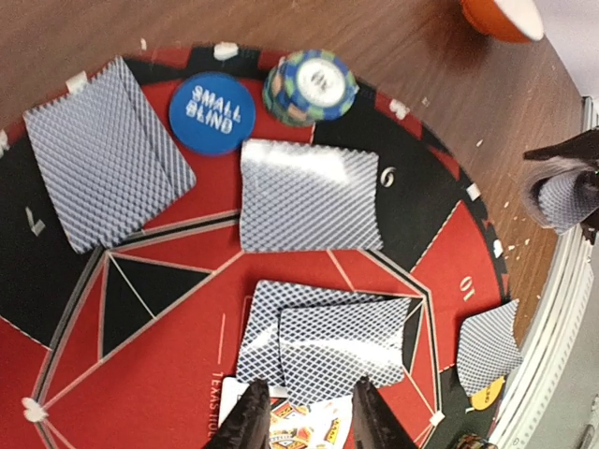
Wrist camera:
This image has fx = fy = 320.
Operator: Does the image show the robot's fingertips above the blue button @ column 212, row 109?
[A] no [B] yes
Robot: [A] no
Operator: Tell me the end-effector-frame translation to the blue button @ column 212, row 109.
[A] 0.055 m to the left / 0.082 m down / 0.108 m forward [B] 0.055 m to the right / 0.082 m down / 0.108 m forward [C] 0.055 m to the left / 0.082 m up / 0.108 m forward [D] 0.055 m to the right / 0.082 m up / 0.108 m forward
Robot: [C] 0.055 m to the left / 0.082 m up / 0.108 m forward
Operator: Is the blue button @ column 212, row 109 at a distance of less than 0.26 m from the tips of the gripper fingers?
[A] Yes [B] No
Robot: [A] Yes
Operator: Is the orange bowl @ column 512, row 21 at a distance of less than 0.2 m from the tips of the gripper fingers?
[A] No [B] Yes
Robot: [A] No
